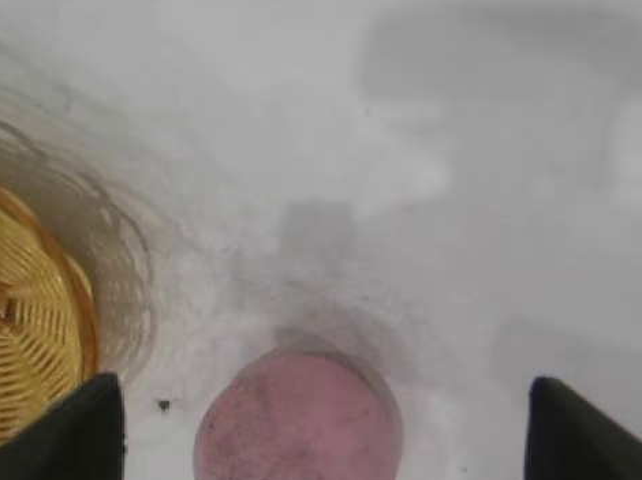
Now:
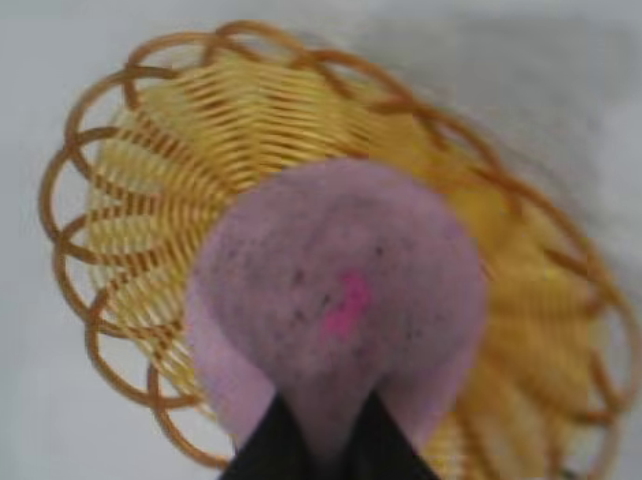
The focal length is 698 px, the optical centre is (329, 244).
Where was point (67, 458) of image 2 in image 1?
out of view
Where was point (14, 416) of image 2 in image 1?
out of view
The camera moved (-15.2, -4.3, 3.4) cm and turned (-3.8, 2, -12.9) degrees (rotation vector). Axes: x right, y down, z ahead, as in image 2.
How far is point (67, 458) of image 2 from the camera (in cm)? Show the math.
In image 1: out of view, so can't triangulate
Depth: about 26.5 cm
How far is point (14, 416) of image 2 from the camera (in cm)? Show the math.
In image 1: out of view, so can't triangulate
Depth: about 26.8 cm
